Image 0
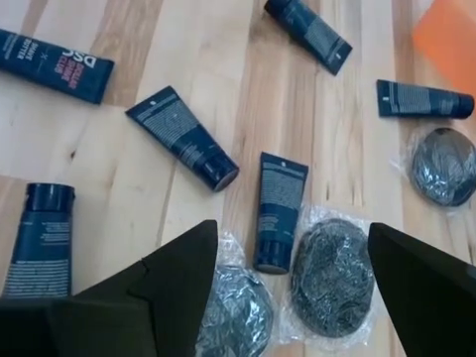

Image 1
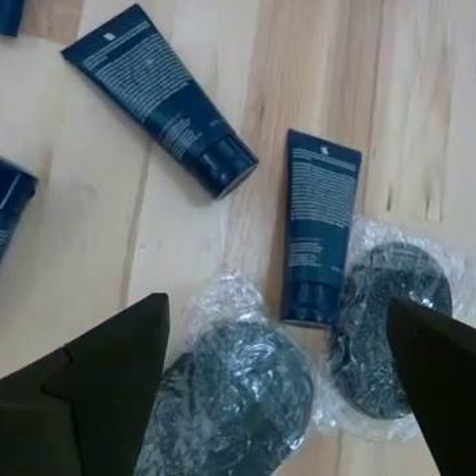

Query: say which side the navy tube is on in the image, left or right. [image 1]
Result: right
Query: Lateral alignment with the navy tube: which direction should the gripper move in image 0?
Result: left
